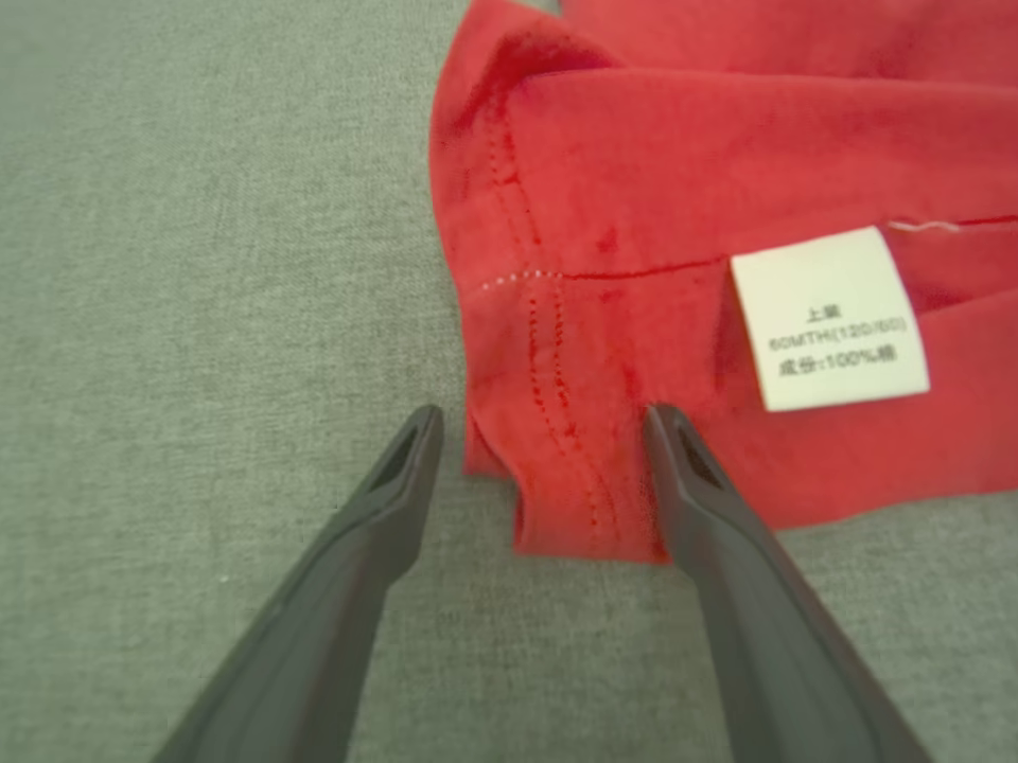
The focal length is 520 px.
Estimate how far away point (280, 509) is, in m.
0.096
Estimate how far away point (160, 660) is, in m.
0.087
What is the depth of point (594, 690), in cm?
8.3
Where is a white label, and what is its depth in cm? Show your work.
Pixel: (835, 340)
Edges: (751, 341), (911, 306)
Apparent size = √((911 − 751)² + (341 − 306)²) = 164 px
Physical size ≈ 2.5 cm
Depth = focal length × physical size ÷ apparent size = 520 × 2.5 ÷ 164 = 7.9 cm
